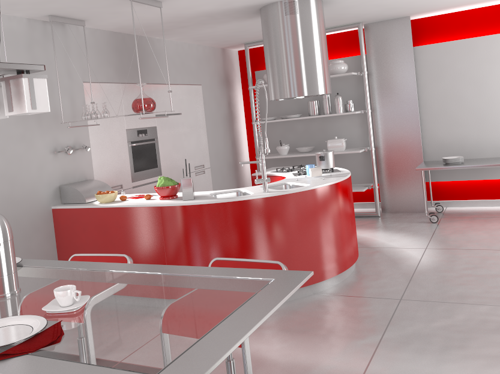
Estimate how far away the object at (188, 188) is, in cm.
438.3
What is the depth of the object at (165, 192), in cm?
455.8
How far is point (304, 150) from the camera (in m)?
7.577
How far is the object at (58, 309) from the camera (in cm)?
153.0
